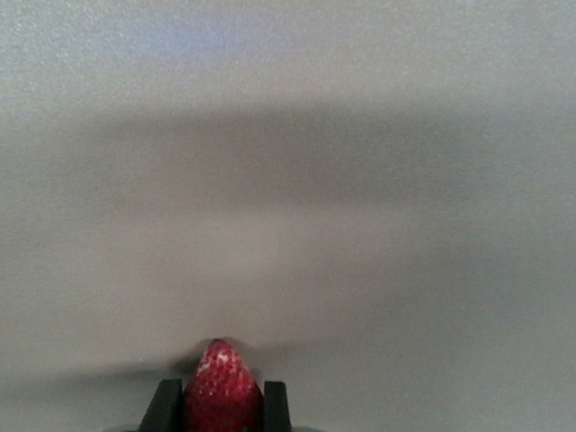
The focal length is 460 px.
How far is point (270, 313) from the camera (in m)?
0.158
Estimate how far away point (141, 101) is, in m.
0.133
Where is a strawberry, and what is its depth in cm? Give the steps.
Location: (221, 394)
Endpoints: (183, 400), (261, 400)
Size in pixels = 261 - 183 = 78 px
Real size ≈ 2.5 cm
Depth = focal length × real size / size in pixels = 460 × 2.5 / 78 = 14.7 cm
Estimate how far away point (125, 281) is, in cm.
15.0
